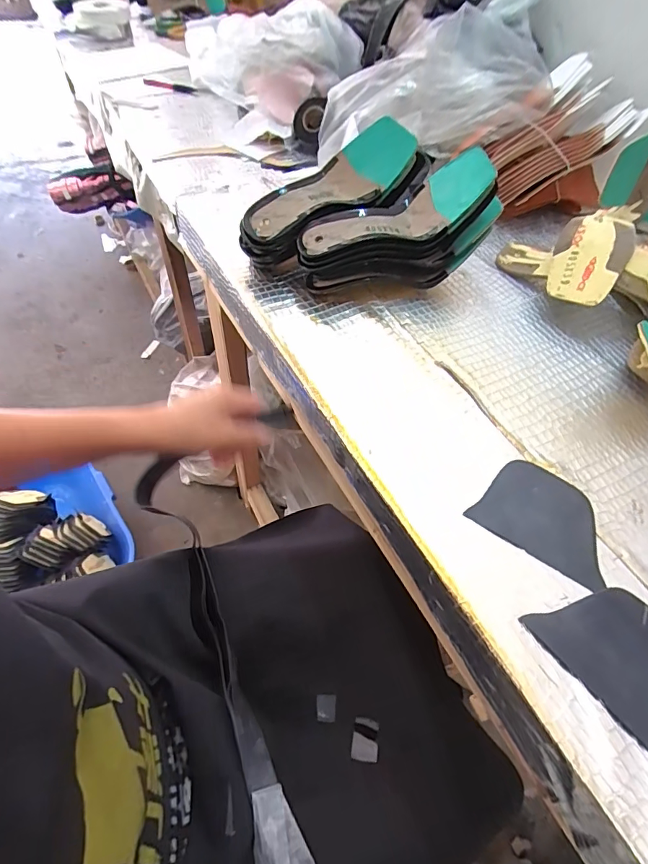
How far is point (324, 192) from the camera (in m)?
0.514
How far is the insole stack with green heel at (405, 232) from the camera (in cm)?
52.0
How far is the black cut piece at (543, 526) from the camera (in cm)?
38.1
